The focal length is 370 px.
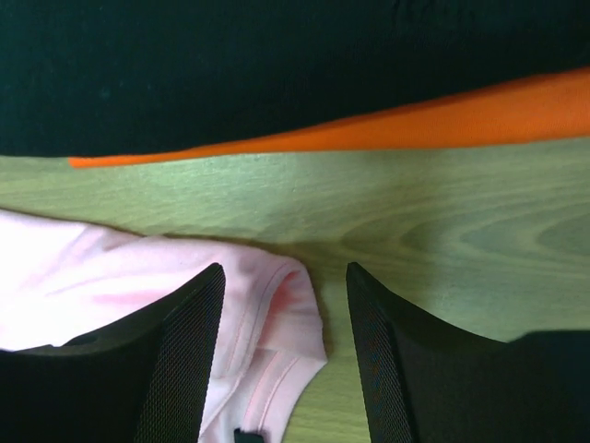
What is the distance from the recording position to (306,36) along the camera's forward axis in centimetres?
9.7

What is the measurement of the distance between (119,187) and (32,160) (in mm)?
58

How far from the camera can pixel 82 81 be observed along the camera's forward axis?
124 millimetres

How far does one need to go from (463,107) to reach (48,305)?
0.801ft

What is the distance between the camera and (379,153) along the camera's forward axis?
0.496 ft

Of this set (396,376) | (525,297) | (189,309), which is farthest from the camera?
(525,297)

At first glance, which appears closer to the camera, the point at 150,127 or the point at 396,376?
the point at 396,376

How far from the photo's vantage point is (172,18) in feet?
0.355

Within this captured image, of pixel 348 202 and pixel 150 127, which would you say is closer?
pixel 150 127

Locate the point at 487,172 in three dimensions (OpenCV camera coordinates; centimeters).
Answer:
(7.5, -2.0, 14.2)

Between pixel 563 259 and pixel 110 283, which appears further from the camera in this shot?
pixel 110 283

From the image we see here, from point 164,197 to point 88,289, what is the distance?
78 millimetres

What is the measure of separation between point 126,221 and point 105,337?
128 millimetres

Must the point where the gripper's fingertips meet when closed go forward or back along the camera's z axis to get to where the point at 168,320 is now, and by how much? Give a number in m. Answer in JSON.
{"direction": "back", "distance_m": 0.061}

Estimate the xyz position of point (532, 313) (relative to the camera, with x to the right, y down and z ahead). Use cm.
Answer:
(9.7, 3.7, 14.8)

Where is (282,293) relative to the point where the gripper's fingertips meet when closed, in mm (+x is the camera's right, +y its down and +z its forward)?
(-1, 12, 19)

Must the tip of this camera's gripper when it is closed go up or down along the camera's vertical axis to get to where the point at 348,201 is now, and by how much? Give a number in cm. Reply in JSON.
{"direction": "up", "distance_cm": 2.9}

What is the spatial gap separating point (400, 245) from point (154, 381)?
0.367 feet

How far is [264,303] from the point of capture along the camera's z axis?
6.47 inches

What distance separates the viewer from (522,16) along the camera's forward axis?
0.086m

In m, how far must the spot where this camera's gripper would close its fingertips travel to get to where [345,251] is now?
0.031

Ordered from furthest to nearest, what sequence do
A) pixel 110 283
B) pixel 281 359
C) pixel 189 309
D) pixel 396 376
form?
pixel 110 283
pixel 281 359
pixel 189 309
pixel 396 376

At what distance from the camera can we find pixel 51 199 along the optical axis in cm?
20.3

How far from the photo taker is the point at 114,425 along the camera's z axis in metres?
0.065

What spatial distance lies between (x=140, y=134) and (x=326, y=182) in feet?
0.251

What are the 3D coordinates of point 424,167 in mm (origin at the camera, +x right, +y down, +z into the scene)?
(52, -23, 148)

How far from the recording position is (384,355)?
8.5cm
